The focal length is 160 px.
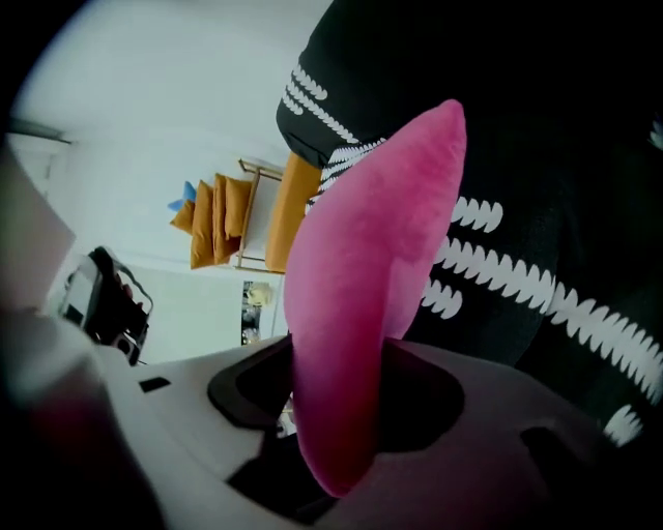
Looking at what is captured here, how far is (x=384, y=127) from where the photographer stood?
0.30 m

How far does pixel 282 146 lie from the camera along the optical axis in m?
0.81

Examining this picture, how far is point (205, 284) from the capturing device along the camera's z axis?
1.29 metres

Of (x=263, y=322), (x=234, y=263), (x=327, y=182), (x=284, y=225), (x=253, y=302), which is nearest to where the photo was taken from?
(x=327, y=182)

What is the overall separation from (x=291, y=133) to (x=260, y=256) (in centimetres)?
99.3

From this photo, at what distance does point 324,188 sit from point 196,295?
1657 mm

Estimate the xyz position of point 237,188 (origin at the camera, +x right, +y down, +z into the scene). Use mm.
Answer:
(-549, -415, 776)

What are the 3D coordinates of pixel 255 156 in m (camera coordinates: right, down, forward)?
(-0.569, -0.764, 0.956)

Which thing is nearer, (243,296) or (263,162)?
(263,162)

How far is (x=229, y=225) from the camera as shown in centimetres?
83.4

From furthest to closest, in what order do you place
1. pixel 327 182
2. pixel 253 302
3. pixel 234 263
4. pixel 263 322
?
pixel 263 322, pixel 253 302, pixel 234 263, pixel 327 182

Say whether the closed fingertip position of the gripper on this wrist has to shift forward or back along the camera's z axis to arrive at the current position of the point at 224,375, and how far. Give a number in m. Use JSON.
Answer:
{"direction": "back", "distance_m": 0.063}

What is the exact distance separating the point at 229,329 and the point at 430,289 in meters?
2.07

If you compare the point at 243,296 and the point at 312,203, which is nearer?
the point at 312,203

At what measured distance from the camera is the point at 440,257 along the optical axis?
208 millimetres

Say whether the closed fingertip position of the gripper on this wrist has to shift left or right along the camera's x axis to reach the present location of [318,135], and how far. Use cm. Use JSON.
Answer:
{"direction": "left", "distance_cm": 4.2}

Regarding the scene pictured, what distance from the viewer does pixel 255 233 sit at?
1168mm

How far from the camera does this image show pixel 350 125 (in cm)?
34.9

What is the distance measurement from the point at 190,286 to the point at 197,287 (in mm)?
77

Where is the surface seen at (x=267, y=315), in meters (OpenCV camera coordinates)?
(-0.732, 0.615, 1.632)

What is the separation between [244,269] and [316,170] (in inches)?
31.73

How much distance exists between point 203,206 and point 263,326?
4.905ft

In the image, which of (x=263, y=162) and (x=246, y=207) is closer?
(x=246, y=207)

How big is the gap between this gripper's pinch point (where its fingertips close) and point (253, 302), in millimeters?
1524

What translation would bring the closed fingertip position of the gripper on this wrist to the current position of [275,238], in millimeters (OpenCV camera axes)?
(-250, -151, 561)

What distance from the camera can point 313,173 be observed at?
62.6cm

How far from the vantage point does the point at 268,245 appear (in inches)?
27.54
